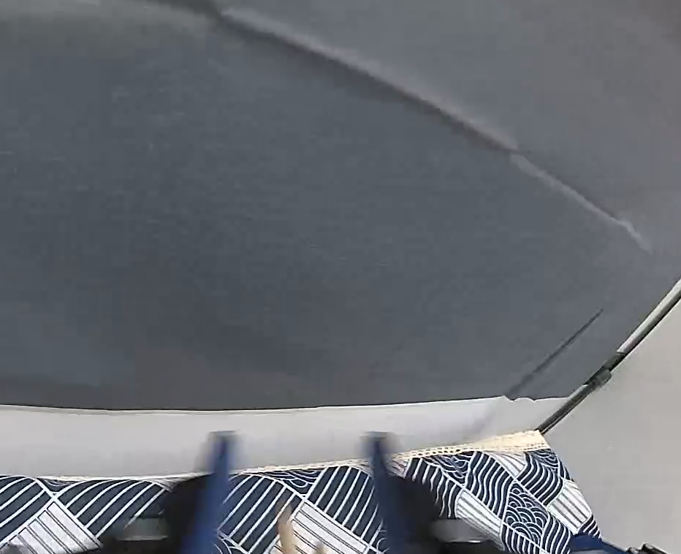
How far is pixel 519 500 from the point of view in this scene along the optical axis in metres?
0.504

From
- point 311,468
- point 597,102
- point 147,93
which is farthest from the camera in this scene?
point 311,468

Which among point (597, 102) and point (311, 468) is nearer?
point (597, 102)

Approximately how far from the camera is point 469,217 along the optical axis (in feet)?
1.057

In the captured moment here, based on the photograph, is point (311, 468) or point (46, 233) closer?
point (46, 233)

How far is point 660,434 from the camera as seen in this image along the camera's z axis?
664mm

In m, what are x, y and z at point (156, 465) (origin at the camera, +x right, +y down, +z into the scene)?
(-0.173, 0.177, 0.374)

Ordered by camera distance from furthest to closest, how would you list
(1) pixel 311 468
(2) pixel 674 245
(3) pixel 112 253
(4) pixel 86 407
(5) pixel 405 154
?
(2) pixel 674 245, (1) pixel 311 468, (4) pixel 86 407, (5) pixel 405 154, (3) pixel 112 253

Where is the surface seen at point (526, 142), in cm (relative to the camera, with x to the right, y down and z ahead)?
(13.1, -9.7, 28.9)

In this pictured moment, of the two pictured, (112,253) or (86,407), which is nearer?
(112,253)

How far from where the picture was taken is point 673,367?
67.4 centimetres

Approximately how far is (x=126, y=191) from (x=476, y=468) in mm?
493

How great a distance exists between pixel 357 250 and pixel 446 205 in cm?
6.9

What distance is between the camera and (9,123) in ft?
0.519

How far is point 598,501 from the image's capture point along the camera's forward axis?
2.407 ft

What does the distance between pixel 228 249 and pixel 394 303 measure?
0.504ft

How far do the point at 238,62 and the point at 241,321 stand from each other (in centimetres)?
18.3

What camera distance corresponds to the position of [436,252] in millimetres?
337

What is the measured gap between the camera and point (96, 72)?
164mm

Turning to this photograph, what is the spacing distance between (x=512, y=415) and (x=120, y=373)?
2.134 ft

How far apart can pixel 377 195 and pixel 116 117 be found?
15.9cm

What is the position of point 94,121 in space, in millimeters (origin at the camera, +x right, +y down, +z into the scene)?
(-111, -76, 179)

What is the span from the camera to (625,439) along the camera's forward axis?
2.374ft
